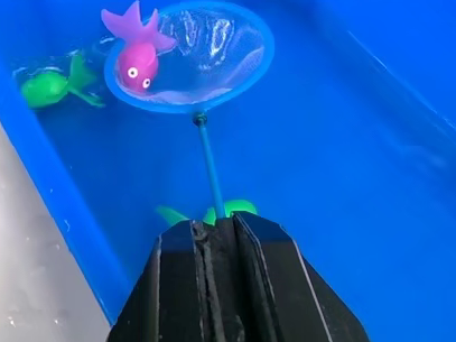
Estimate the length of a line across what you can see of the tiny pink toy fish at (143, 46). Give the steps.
True size: about 3.5 cm
Edges: (131, 5), (153, 78)
Size in the image = sqrt((153 - 131)^2 + (78 - 5)^2) = 76 px
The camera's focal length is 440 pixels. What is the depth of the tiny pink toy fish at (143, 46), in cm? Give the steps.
Depth = focal length * true size / size in the image = 440 * 3.5 / 76 = 20.3 cm
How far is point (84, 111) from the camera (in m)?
0.22
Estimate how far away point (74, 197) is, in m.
0.14
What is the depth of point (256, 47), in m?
0.18
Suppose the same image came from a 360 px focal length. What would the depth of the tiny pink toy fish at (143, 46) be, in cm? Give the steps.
Depth = focal length * true size / size in the image = 360 * 3.5 / 76 = 16.6 cm
